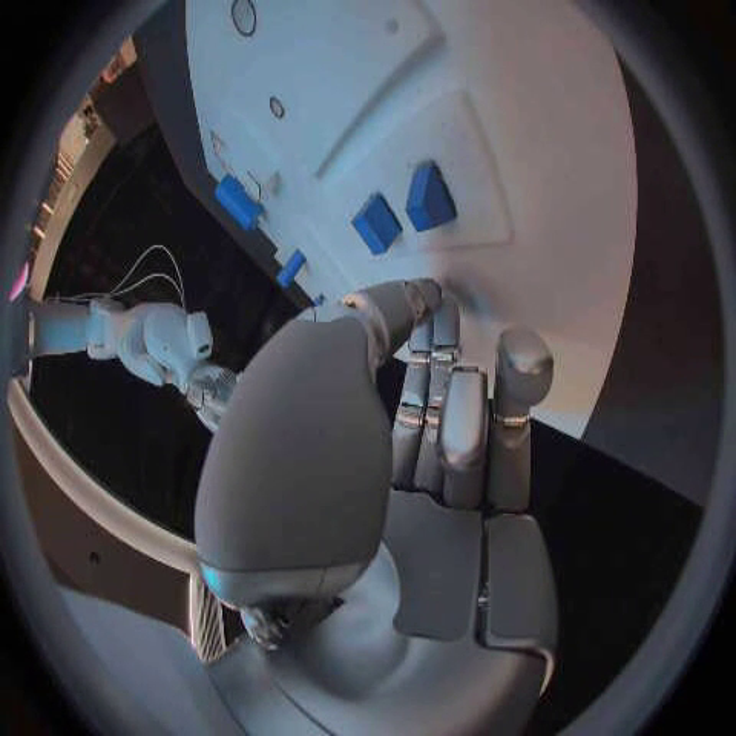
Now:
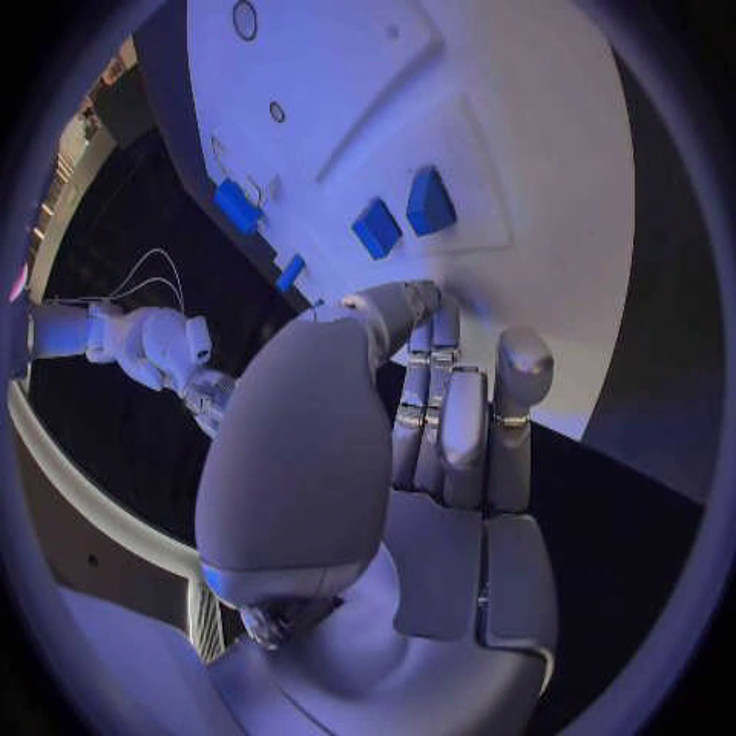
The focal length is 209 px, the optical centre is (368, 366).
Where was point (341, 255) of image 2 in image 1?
[341, 251]
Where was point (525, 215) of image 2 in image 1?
[526, 212]
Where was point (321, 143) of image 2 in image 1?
[321, 138]
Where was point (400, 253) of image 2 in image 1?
[401, 249]
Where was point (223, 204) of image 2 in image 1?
[223, 200]
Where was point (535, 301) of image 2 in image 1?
[536, 299]
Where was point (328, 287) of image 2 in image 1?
[329, 283]
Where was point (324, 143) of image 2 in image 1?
[324, 138]
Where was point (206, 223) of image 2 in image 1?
[207, 218]
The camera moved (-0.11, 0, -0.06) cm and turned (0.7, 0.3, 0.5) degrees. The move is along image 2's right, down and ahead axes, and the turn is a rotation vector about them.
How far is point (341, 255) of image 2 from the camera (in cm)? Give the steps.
In image 1: (341, 251)
Lens distortion: too large to triangulate
Depth by eye ≈ 17.8 cm
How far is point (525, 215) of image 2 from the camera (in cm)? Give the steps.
In image 1: (526, 212)
Lens distortion: too large to triangulate
Depth by eye ≈ 5.9 cm
